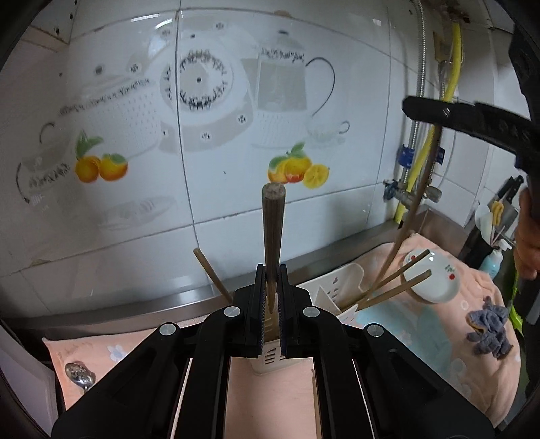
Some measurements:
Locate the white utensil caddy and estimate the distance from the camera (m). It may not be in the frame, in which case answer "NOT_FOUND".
(341,287), 0.316 metres
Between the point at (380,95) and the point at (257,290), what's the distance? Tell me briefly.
roughly 0.345 metres
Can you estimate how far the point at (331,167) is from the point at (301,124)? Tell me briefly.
About 0.086 metres.
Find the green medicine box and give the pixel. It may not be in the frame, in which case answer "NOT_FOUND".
NOT_FOUND
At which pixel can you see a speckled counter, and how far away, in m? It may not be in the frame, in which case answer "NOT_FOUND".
NOT_FOUND
